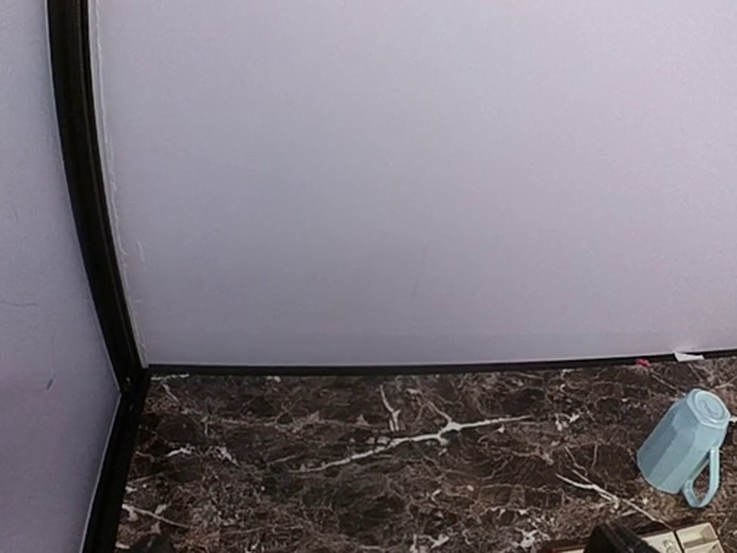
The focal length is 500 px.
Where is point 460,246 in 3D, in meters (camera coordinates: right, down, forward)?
(0.104, -0.035, 0.557)

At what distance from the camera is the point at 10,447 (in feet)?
0.998

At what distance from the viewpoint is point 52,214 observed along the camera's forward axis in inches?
15.61

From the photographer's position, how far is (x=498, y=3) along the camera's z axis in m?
0.414

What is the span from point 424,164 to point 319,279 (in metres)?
0.172

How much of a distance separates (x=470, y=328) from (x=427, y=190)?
0.669 feet

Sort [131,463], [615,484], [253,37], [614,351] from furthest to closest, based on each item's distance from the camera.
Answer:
1. [614,351]
2. [615,484]
3. [131,463]
4. [253,37]

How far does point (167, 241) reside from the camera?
1.670 feet

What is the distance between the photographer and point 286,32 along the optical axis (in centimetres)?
41.1

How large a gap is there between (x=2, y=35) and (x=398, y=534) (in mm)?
539

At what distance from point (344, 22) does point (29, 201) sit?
1.035 feet

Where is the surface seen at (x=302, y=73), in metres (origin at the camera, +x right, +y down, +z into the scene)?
(-0.061, -0.188, 0.435)

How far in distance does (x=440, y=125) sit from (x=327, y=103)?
0.113m

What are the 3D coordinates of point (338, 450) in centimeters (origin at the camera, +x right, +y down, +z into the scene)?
(-3.1, 18.2, 50.1)

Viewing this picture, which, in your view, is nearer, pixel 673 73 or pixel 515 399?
pixel 673 73

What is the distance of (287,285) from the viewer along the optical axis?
0.557m

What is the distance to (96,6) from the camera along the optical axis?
14.41 inches

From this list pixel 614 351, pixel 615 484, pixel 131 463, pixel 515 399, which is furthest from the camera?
pixel 614 351

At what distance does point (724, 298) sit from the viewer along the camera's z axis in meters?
0.667

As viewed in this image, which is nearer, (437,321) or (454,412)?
(454,412)

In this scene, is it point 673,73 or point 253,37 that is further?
point 673,73

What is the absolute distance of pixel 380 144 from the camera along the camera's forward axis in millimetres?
482

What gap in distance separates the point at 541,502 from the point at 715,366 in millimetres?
456
